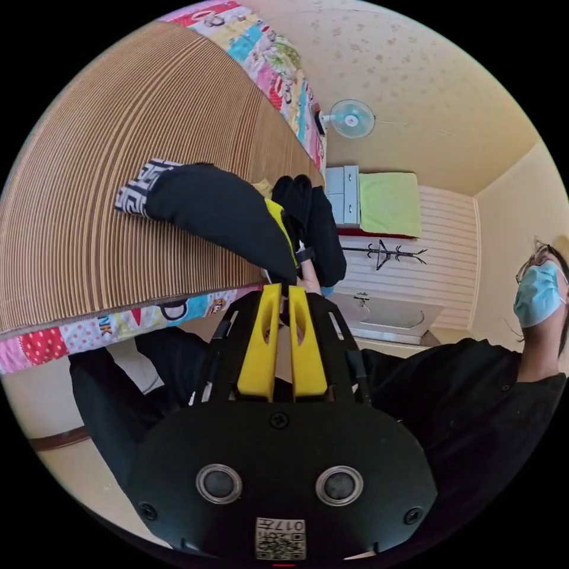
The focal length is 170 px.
[INFO] farther from viewpoint the spot at pixel [303, 414] vs the spot at pixel [366, 296]: the spot at pixel [366, 296]
[INFO] farther from viewpoint the spot at pixel [368, 259] vs the spot at pixel [167, 284]: the spot at pixel [368, 259]
[INFO] the spot at pixel [363, 218] depth value: 7.0 ft
